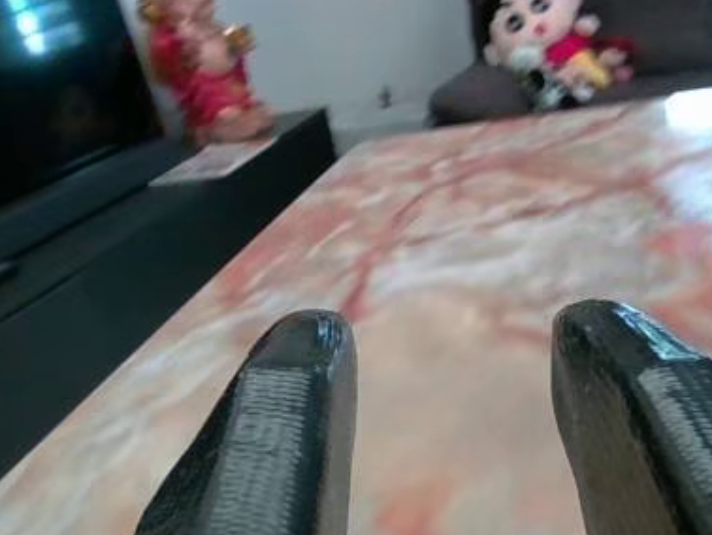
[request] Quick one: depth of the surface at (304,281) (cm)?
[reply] 60.1
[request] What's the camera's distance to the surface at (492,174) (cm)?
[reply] 75.1
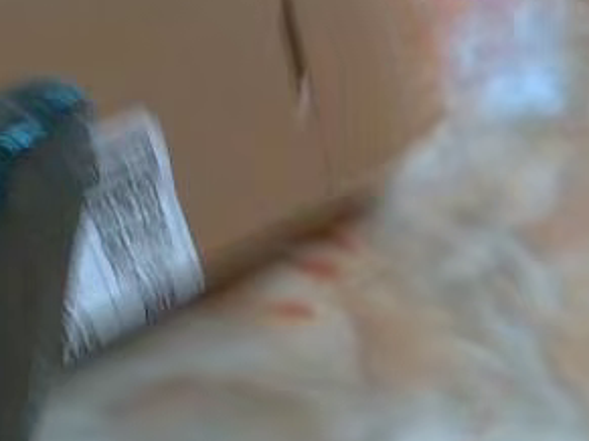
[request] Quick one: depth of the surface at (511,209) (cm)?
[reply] 27.8
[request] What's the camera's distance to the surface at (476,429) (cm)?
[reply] 20.9
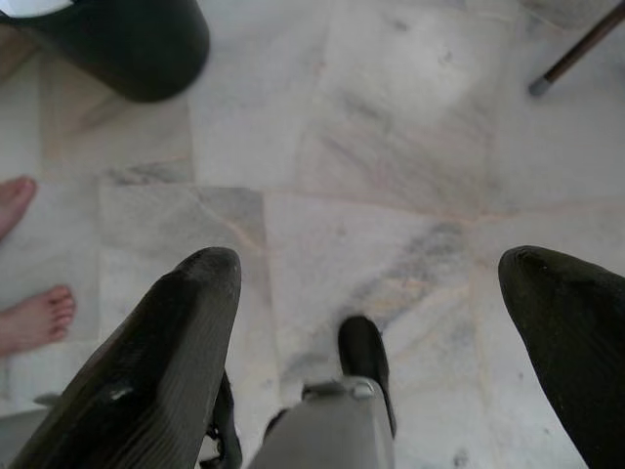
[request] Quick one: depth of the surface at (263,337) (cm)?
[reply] 68.0
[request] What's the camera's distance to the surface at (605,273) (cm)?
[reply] 7.4
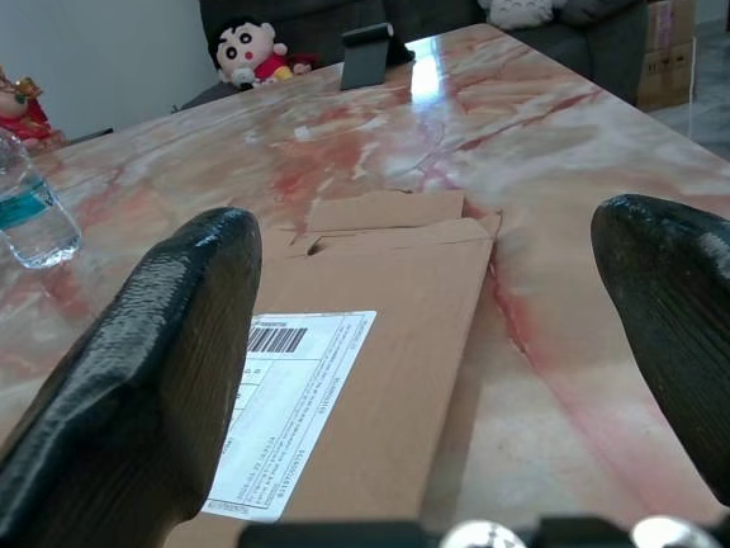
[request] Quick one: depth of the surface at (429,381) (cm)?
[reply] 19.8
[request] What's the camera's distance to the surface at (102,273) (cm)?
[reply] 38.1
